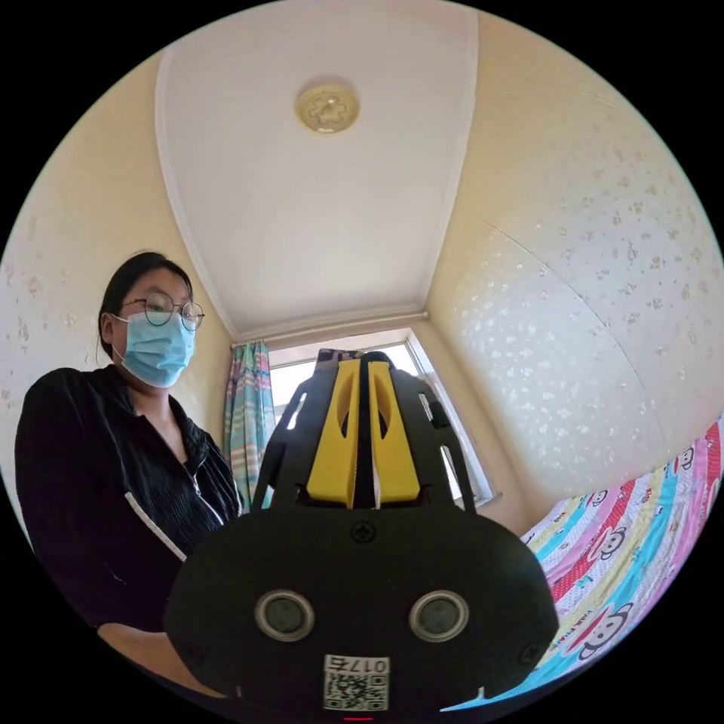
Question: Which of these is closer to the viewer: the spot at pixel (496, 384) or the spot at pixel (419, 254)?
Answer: spot at pixel (496, 384)

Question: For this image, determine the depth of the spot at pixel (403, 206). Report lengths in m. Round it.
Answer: 1.4

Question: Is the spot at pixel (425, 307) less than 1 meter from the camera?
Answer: no

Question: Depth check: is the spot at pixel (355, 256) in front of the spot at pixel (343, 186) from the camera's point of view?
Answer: no

